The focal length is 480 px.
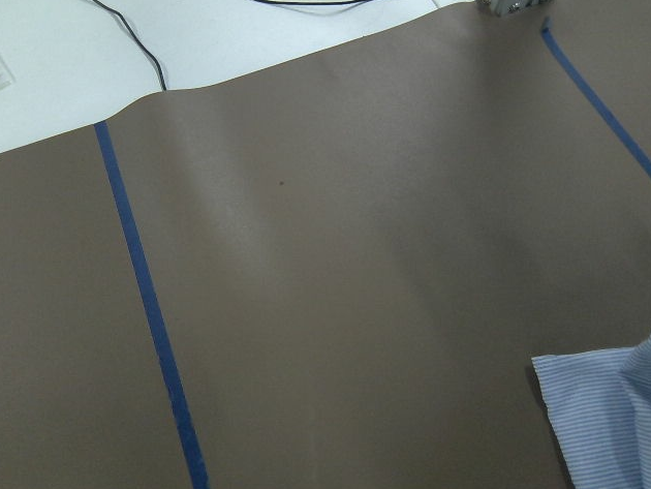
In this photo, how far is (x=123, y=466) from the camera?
296 millimetres

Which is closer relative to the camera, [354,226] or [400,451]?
[400,451]

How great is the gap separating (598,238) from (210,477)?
0.318 m

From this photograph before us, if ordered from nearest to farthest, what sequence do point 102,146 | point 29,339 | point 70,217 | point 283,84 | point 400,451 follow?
point 400,451
point 29,339
point 70,217
point 102,146
point 283,84

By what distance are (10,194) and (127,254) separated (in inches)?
4.44

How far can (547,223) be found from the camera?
1.192 feet

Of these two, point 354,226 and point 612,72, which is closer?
point 354,226

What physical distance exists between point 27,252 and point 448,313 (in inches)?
12.22

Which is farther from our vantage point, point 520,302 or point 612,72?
point 612,72

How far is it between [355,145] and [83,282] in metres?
0.232

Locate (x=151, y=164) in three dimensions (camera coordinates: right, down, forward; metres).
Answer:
(-0.139, -0.064, 0.385)

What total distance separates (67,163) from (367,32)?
381 millimetres

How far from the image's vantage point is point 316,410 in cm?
30.9

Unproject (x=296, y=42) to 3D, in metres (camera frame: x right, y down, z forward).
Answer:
(-0.036, -0.244, 0.582)

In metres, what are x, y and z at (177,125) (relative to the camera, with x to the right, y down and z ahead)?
(-0.123, -0.099, 0.399)

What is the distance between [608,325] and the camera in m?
0.331

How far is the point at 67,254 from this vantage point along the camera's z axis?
1.165 ft

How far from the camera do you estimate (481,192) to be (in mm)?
375

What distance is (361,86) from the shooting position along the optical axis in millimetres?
418

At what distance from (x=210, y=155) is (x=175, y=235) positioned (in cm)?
7.3

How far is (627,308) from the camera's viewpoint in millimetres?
335

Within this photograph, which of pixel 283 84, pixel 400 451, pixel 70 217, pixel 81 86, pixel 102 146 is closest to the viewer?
pixel 400 451

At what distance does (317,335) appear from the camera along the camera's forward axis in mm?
329
